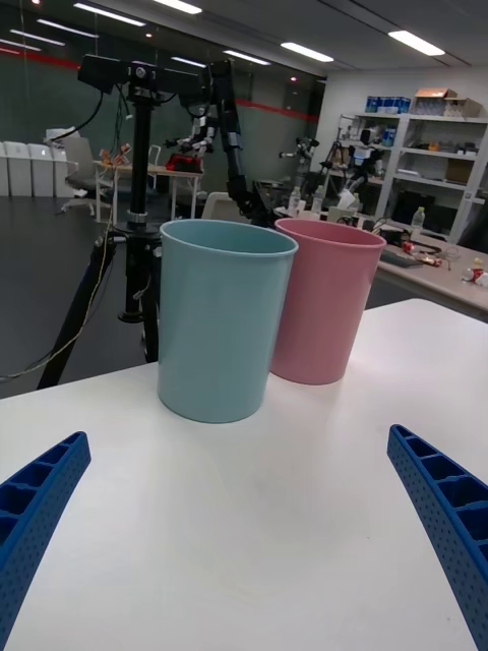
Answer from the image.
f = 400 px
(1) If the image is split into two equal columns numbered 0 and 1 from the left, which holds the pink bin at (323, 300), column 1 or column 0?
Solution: column 1
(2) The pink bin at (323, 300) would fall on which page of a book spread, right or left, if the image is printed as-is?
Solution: right
